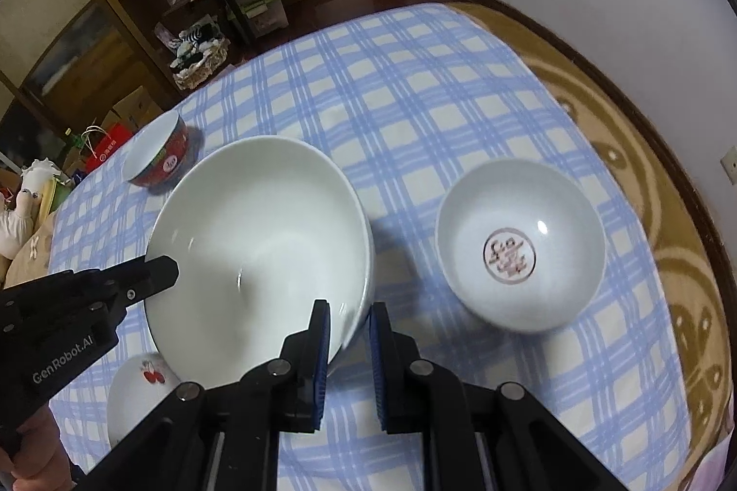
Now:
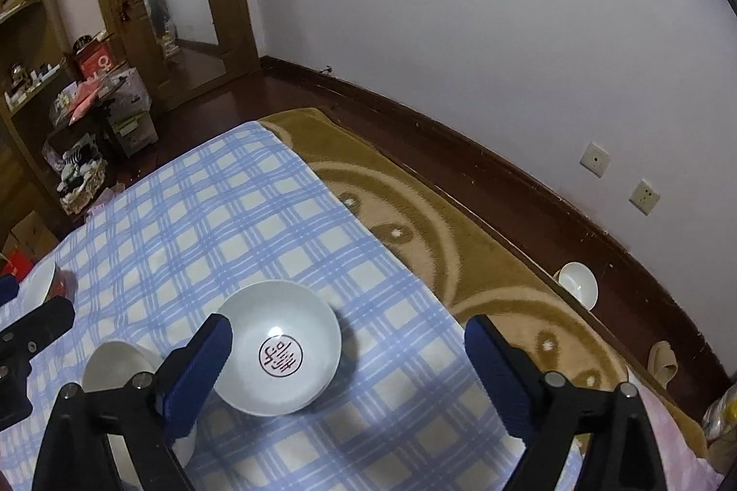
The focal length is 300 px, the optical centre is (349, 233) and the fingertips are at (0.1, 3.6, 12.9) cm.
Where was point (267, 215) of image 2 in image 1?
[485, 93]
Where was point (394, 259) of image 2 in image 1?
[613, 182]
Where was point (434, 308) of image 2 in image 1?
[643, 246]
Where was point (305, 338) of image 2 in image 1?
[542, 239]
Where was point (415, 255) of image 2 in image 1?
[629, 185]
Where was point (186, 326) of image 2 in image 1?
[378, 197]
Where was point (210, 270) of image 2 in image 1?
[417, 136]
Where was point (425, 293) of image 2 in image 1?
[638, 228]
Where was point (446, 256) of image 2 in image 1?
[650, 197]
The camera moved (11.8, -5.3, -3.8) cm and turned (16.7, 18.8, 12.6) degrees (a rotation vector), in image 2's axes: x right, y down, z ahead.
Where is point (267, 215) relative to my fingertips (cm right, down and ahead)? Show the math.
Match in image 1: (485, 93)
Lens distortion: too large to triangulate
Estimated depth ≈ 35.5 cm
Right of the camera ≈ -9.9 cm
Down from the camera ≈ -2.2 cm
Offset = (right, down, depth) − fingertips = (-9.9, -2.2, 35.5) − (0.1, 3.6, 12.9) = (-10.0, -5.8, 22.6) cm
If I closed now, would that point be between the fingertips? no
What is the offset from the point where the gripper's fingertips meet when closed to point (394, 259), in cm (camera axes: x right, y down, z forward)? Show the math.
Match in image 1: (613, 182)
Lens distortion: too large to triangulate
Estimated depth ≈ 32.1 cm
Right of the camera = (x − centre x) × depth / focal length = (394 − 349) × 32.1 / 300 = 4.8 cm
Down from the camera = (y − centre y) × depth / focal length = (259 − 233) × 32.1 / 300 = 2.8 cm
Offset = (right, down, depth) − fingertips = (4.8, 2.8, 32.1) − (0.1, 3.6, 12.9) = (4.7, -0.8, 19.2) cm
If I closed now, would that point be between the fingertips? no
